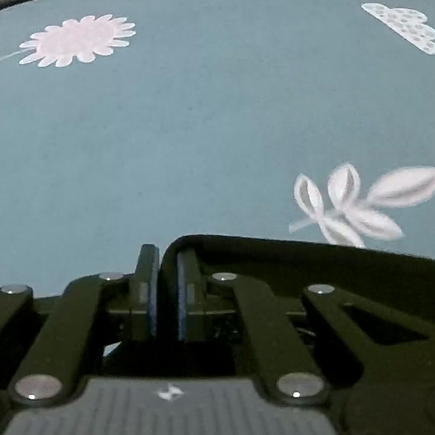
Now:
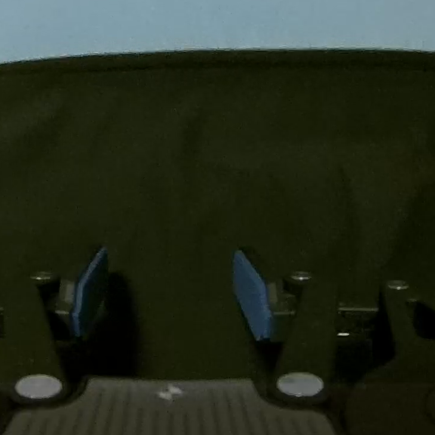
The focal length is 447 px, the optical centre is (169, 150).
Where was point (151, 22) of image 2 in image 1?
[149, 112]
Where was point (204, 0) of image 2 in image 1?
[189, 92]
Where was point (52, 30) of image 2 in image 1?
[78, 120]
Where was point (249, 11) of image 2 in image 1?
[221, 98]
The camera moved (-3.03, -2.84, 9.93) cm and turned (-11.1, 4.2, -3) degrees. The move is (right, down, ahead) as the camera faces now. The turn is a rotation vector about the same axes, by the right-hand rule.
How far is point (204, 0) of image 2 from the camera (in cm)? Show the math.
Match in image 1: (189, 92)
Lens distortion: too large to triangulate
Depth ≈ 29.0 cm
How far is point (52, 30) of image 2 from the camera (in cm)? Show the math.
Match in image 1: (78, 120)
Lens distortion: too large to triangulate
Depth ≈ 27.9 cm
